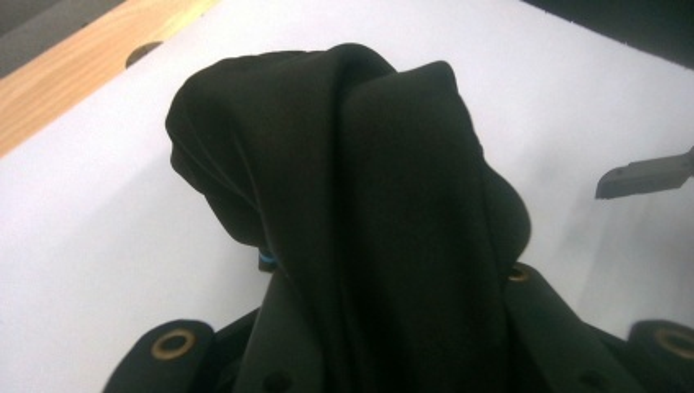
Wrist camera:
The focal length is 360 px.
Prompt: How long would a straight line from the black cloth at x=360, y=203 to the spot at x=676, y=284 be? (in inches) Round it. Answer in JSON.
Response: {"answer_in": 10}

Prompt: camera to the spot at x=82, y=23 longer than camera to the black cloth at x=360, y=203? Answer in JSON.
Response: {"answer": true}

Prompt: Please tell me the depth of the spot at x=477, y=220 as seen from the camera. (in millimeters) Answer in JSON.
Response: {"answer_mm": 70}

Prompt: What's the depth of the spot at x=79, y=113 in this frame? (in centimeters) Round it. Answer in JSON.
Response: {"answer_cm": 26}

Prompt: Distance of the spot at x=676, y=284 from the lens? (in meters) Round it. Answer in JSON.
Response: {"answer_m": 0.22}

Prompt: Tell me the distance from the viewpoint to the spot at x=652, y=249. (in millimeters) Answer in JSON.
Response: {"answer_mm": 233}

